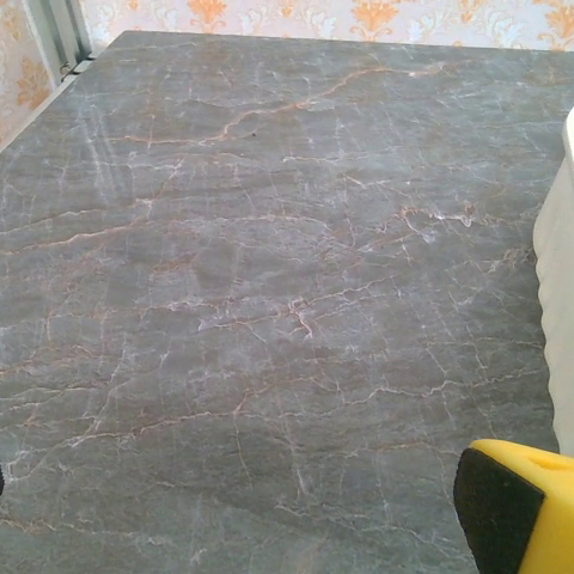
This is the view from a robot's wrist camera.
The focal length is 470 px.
* **measured fingertip distance to the white tub located at (572, 230):** 155 mm
